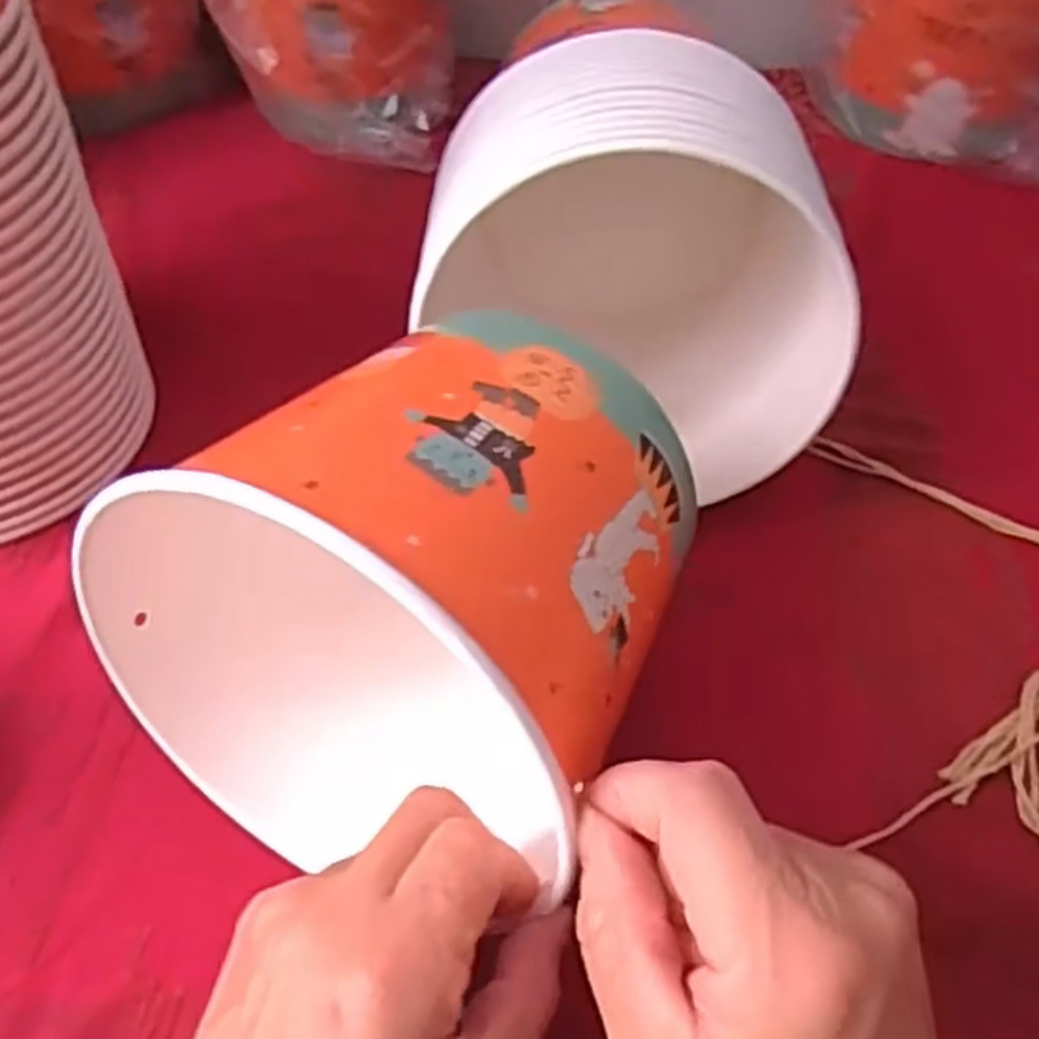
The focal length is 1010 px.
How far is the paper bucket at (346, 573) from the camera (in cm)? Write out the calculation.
Endpoints: (70, 550), (689, 546)
Actual span ≈ 19.4 cm
Apparent span = √((689 - 70)² + (550 - 546)²) = 619 px
Depth = focal length × actual span / apparent span = 1010 × 19.4 / 619 = 31.7 cm
